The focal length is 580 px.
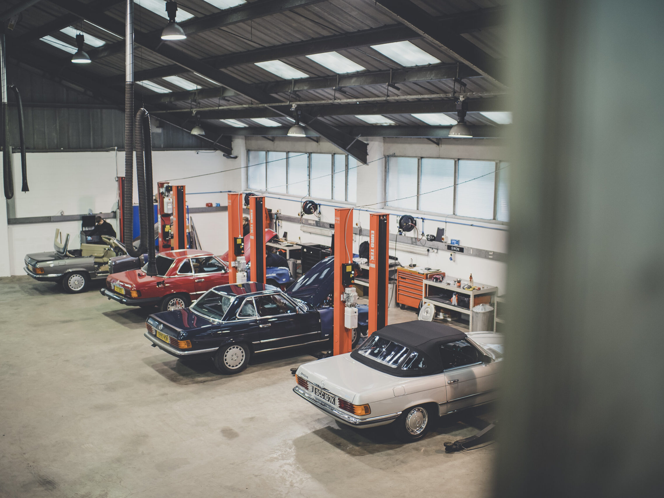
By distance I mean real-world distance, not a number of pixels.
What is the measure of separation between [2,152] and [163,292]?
799cm

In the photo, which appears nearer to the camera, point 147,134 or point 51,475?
point 51,475

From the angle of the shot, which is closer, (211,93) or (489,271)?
(489,271)

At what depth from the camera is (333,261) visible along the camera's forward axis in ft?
35.2

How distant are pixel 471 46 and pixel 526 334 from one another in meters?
8.37

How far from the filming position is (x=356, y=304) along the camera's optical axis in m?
9.57

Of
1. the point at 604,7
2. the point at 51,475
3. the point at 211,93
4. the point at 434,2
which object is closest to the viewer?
the point at 604,7

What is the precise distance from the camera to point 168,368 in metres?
9.54

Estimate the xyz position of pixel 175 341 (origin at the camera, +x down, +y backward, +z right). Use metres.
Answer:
(1.39, -8.77, -2.35)

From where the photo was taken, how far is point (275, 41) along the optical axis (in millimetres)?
11404

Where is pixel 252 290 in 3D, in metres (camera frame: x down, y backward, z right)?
(0.69, -9.76, -1.33)

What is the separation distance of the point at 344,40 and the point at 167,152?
12.5 m

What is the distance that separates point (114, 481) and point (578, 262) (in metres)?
6.51

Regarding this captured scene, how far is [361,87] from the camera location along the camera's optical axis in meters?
12.1

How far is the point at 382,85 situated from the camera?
37.5ft

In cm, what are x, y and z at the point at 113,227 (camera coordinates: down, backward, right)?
(-74, -1977, -740)

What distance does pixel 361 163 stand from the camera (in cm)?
1618

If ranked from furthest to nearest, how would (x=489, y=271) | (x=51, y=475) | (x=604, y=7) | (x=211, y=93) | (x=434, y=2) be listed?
(x=211, y=93)
(x=489, y=271)
(x=434, y=2)
(x=51, y=475)
(x=604, y=7)

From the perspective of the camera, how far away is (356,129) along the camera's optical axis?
1585cm

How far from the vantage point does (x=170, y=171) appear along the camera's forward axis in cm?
2116

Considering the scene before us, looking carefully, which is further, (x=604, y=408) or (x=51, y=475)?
(x=51, y=475)

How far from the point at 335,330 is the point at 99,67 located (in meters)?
13.0

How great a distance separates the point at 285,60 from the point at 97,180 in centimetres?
987
